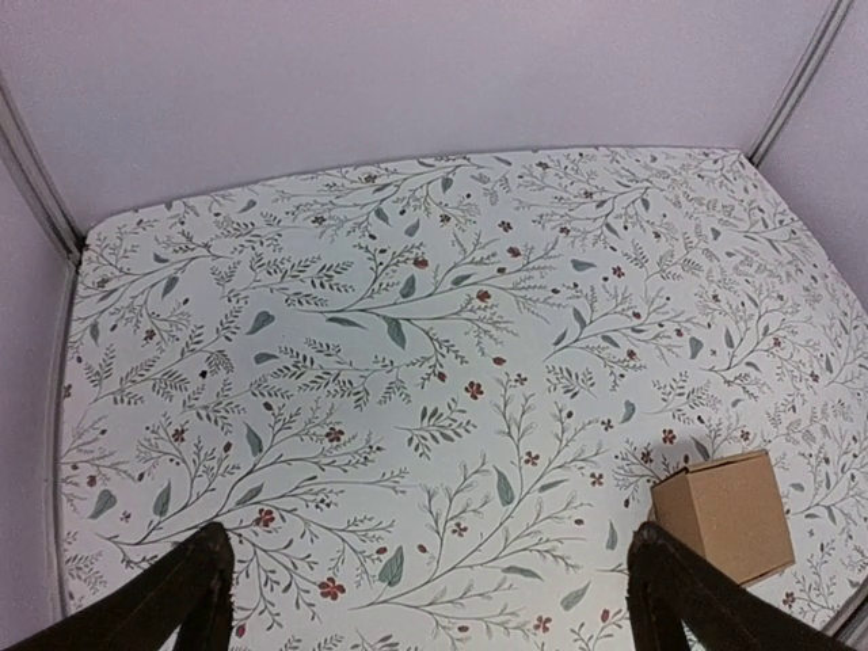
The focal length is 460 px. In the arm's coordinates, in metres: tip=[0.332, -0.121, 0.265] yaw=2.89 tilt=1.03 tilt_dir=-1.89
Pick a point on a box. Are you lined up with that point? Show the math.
Box: at (722, 507)
Where the gripper would land if it went straight down: (391, 584)
Error right in the image ≈ 0.257 m
Error up in the image ≈ 0.035 m
Image right, in the arm's axes = (cos(yaw), sin(yaw)) = (cos(2.89), sin(2.89)) = (-0.969, 0.249)
Image up, in the arm's axes = (-sin(yaw), cos(yaw)) = (-0.249, -0.969)
Move = error right × image right + error up × image up = 0.257 × (-0.969, 0.249) + 0.035 × (-0.249, -0.969) = (-0.258, 0.030) m
Goal = tip + move = (0.332, -0.121) + (-0.258, 0.030) = (0.074, -0.091) m
Length of the move = √((-0.258)² + 0.030²) = 0.260 m
Lined up (within 0.02 m)? 0.260 ≥ 0.02, so no
